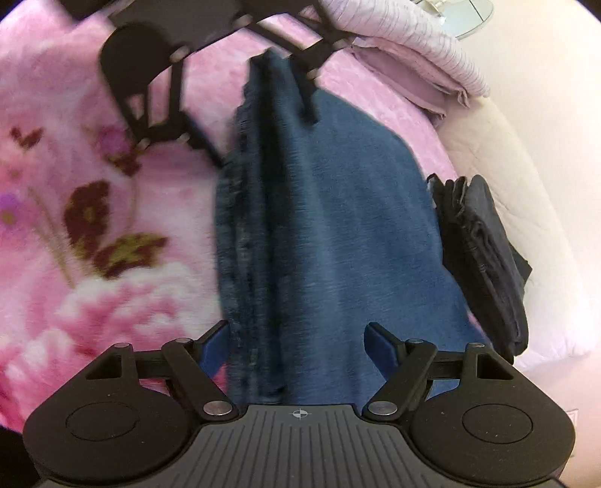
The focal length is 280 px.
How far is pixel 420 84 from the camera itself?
2.256 ft

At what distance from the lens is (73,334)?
10.2cm

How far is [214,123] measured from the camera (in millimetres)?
213

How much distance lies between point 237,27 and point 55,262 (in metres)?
0.16

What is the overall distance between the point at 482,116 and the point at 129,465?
1.07m

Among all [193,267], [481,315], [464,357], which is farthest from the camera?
[481,315]

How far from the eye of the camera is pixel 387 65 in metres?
0.63

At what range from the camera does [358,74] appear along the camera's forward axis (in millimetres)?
545

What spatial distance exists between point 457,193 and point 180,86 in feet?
1.42

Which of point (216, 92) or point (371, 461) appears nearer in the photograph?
point (371, 461)

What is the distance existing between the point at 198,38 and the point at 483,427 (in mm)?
197

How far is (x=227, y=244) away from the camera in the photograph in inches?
6.53

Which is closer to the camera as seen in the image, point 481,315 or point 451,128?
point 481,315

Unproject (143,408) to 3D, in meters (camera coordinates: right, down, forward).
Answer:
(-0.034, 0.033, 0.053)

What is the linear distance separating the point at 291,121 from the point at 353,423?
0.17 metres

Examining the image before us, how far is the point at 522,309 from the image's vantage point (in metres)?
0.35

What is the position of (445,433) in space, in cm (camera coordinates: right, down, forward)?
(3.2, 3.5, 4.5)

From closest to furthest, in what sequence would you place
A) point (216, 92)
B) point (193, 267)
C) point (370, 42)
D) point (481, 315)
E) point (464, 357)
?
point (464, 357), point (193, 267), point (216, 92), point (481, 315), point (370, 42)

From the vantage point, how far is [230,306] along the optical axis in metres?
0.15

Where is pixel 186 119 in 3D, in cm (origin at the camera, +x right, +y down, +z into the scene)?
(-6.5, -9.0, 15.0)

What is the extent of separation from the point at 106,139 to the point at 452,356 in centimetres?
22.0

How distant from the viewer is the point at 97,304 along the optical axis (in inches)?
4.54

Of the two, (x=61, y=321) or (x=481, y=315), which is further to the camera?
(x=481, y=315)
